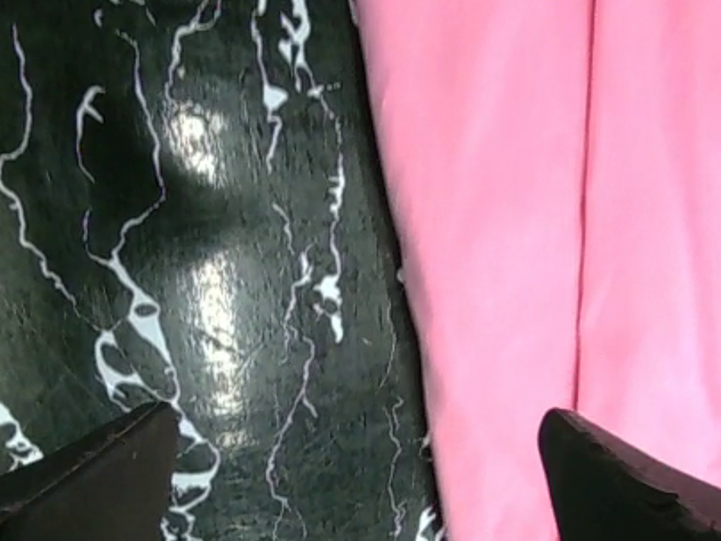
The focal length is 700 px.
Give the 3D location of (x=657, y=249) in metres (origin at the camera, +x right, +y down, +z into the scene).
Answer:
(0.137, -0.010, 0.320)

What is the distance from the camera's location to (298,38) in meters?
0.235

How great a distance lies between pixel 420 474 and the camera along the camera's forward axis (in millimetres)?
301

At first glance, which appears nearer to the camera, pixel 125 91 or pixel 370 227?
pixel 125 91

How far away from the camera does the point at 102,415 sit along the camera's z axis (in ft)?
0.776

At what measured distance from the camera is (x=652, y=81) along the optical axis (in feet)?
0.914

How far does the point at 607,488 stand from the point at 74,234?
17.6 cm

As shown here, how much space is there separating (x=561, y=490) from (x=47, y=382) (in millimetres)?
171

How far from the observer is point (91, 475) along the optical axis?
98mm

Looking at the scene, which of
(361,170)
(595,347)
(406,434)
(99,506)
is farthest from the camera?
(595,347)

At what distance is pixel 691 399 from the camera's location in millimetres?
345

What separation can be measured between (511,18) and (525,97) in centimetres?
2.7

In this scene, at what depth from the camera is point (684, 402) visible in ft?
1.125

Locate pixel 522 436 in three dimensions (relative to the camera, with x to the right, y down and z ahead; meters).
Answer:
(0.073, 0.075, 0.309)

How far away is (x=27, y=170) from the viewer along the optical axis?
0.211m

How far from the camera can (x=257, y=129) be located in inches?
9.29

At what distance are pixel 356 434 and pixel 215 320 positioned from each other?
7.9 centimetres

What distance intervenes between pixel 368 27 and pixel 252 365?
0.123 m

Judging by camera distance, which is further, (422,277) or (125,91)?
(422,277)

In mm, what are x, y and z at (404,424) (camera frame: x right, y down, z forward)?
(18, 65, 290)

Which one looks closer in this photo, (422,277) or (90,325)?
(90,325)

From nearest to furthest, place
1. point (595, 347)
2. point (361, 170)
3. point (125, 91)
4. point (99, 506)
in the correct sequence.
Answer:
point (99, 506)
point (125, 91)
point (361, 170)
point (595, 347)
